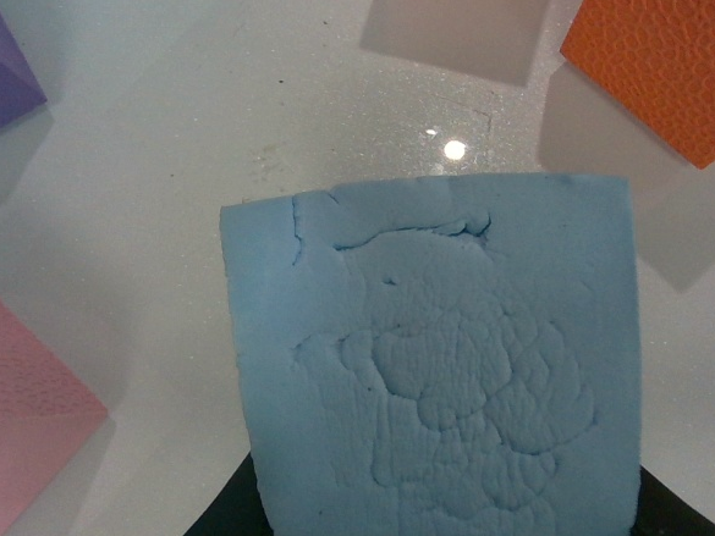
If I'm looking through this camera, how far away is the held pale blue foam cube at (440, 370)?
It's about 0.065 metres away.

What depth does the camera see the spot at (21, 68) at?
Around 0.170 metres.

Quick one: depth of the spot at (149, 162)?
Around 0.168 metres.

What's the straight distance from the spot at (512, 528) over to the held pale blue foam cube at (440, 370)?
About 0.023 metres, straight-line.

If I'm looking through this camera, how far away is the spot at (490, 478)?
I'd say 0.064 metres.

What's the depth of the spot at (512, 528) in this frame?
It's about 0.063 metres away.

